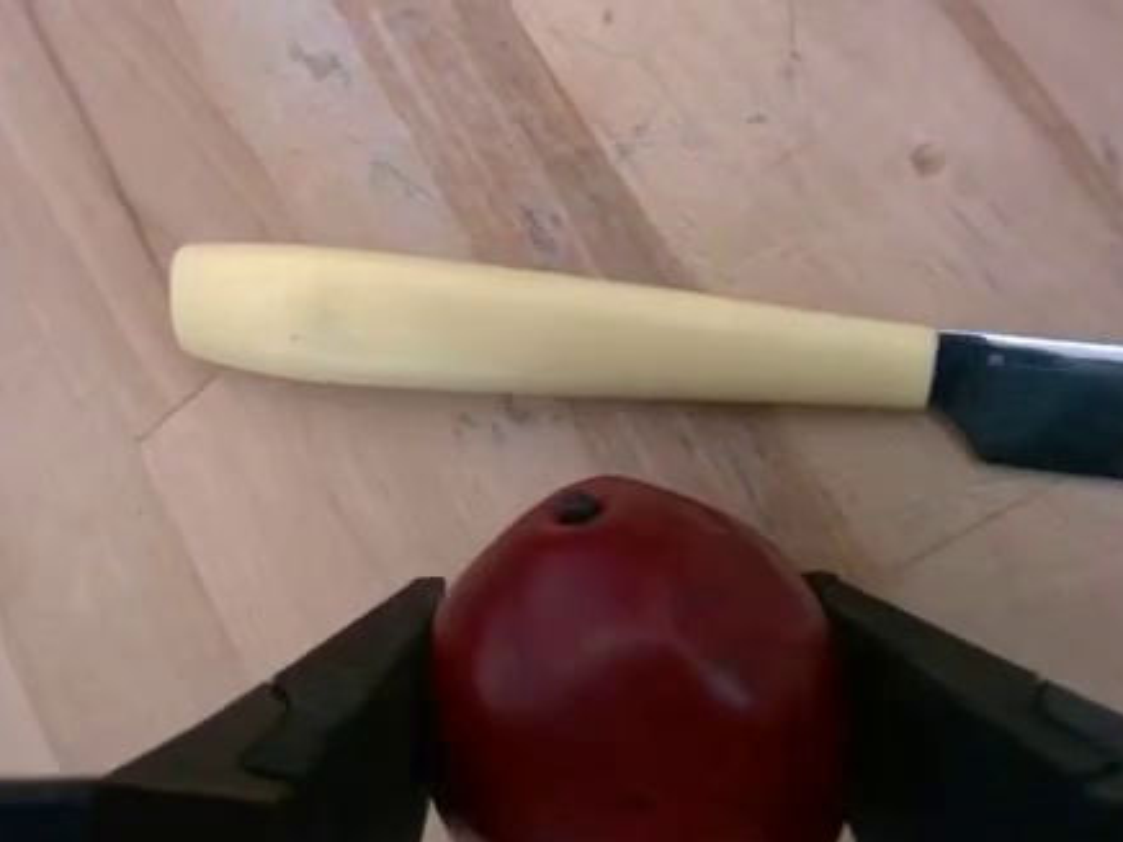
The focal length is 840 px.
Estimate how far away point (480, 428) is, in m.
0.124
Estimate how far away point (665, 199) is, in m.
0.114
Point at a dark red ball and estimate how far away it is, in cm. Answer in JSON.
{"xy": [640, 683], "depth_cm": 7.5}
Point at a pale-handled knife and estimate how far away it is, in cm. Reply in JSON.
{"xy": [534, 325], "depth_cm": 10.8}
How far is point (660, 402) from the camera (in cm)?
11.5
